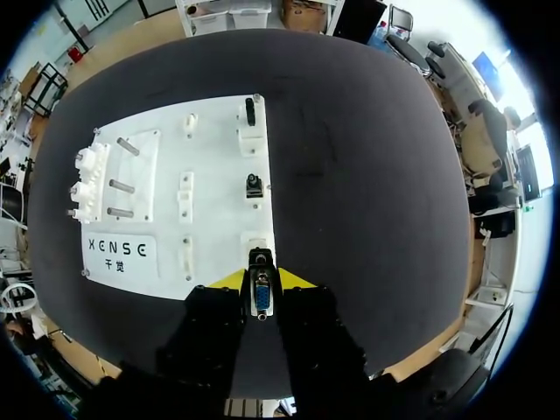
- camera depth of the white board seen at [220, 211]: 19.3 centimeters
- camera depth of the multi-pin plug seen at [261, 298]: 9.7 centimeters
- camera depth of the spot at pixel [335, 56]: 25.2 centimeters
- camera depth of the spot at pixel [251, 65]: 23.5 centimeters
